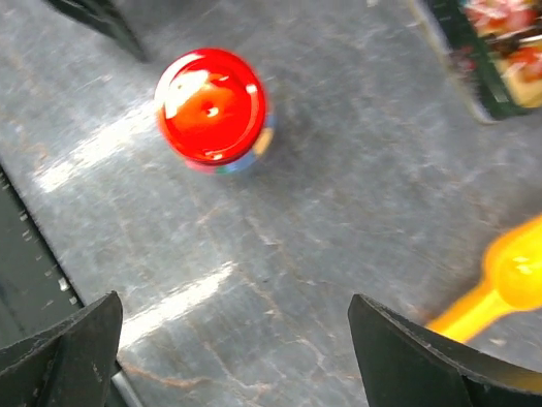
What does the red round lid at pixel [209, 93] measure across, in millimetres? -> 61 mm
Which object has the greater depth, the yellow scoop at pixel [528, 262] or the red round lid at pixel [209, 93]? -> The yellow scoop
